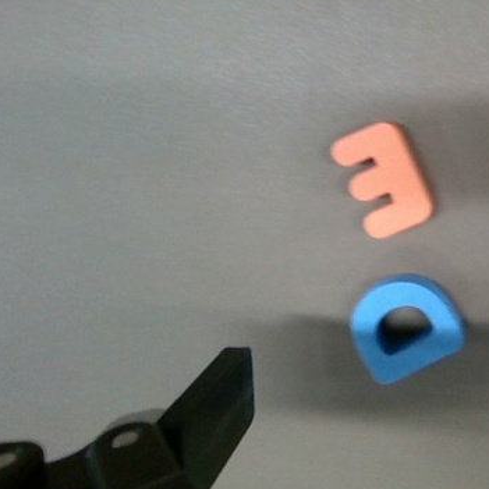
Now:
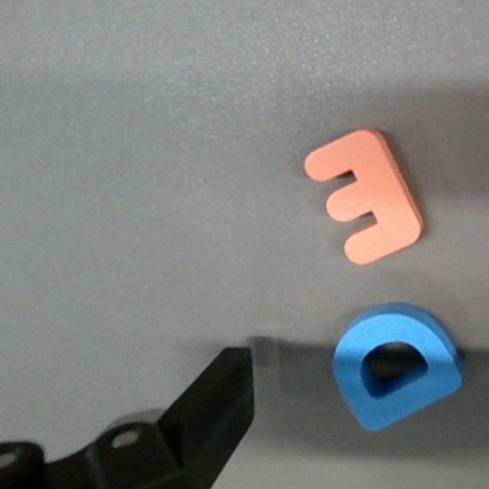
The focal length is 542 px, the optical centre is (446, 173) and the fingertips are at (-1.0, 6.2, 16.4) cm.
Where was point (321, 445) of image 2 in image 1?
[338, 397]
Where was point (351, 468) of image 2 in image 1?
[365, 420]
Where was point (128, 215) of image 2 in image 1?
[176, 191]
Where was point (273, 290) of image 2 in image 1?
[300, 260]
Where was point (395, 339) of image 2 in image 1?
[406, 304]
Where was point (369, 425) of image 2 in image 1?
[382, 379]
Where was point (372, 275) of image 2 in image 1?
[388, 248]
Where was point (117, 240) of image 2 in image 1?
[165, 215]
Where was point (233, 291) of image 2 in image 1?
[264, 262]
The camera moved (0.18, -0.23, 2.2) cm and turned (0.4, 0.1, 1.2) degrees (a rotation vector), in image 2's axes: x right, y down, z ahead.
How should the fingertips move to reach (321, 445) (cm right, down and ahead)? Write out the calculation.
In image 1: (338, 397)
Lens distortion: small
Corrected for the turn = (338, 397) rotated by (-0.4, -0.1, -1.2) degrees = (341, 404)
Shift in y = 404 - 445 = -41 px
Pixels from centre = 404 - 173 = 231 px
Depth = (focal length * move down - pixels from centre * move ahead) / shift = (542 * (-0.23) - 231 * 2.2) / (-41) = (-124.66 - 508.2) / (-41) = -632.86 / (-41) = 15.4 cm
Right of the camera = (x - centre x) * depth / focal length = (321 - 446) * 15.4 / 542 = -3.6 cm
Down from the camera = (y - centre y) * depth / focal length = (445 - 173) * 15.4 / 542 = 7.7 cm
From the fingertips = (right, down, depth) - fingertips = (-3.6, 7.7, 15.4) - (-1.0, 6.2, 16.4) = (-2.6, 1.5, -1.0) cm
Between the fingers? maybe
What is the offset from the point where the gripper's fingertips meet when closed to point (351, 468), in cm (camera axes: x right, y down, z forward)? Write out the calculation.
In image 1: (365, 420)
Lens distortion: small
Corrected for the turn = (365, 420) rotated by (-0.4, -0.1, -1.2) degrees = (369, 426)
Shift in y = 426 - 468 = -42 px
Pixels from centre = 426 - 173 = 253 px
Depth = (focal length * move down - pixels from centre * move ahead) / shift = (542 * (-0.23) - 253 * 2.2) / (-42) = (-124.66 - 556.6) / (-42) = -681.26 / (-42) = 16.2 cm
Right of the camera = (x - centre x) * depth / focal length = (351 - 446) * 16.2 / 542 = -2.8 cm
Down from the camera = (y - centre y) * depth / focal length = (468 - 173) * 16.2 / 542 = 8.8 cm
From the fingertips = (right, down, depth) - fingertips = (-2.8, 8.8, 16.2) - (-1.0, 6.2, 16.4) = (-1.8, 2.6, -0.2) cm
Between the fingers? no
